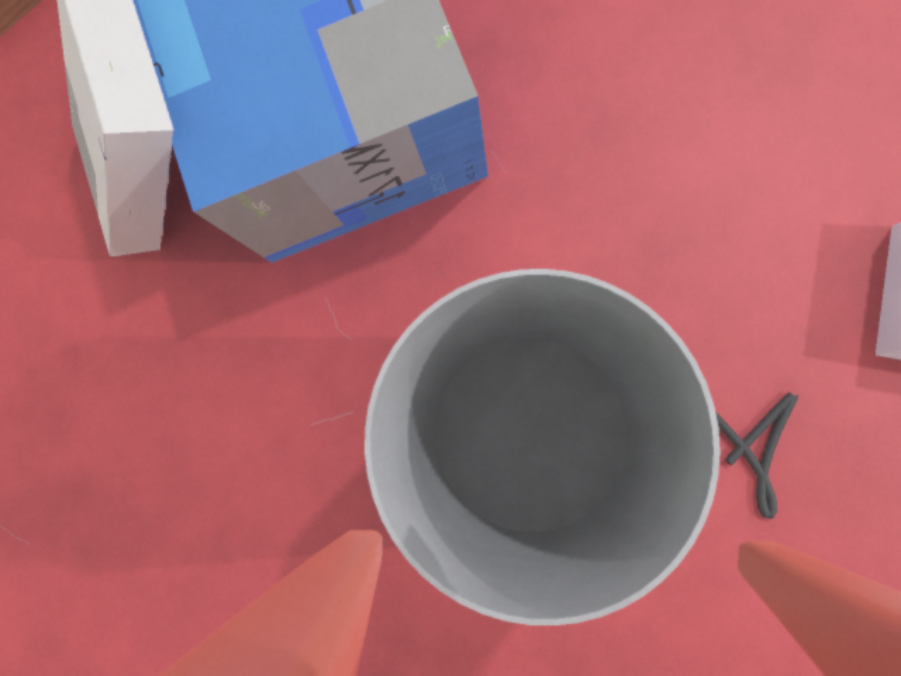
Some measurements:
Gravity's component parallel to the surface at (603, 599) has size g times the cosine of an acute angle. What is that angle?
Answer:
~0 degrees
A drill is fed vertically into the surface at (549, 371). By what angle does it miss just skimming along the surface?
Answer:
~90 degrees
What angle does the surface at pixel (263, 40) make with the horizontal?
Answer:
~0 degrees
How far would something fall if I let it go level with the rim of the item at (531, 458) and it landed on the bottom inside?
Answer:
~112mm
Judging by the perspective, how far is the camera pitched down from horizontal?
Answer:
~80 degrees
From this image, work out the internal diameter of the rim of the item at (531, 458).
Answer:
~81mm
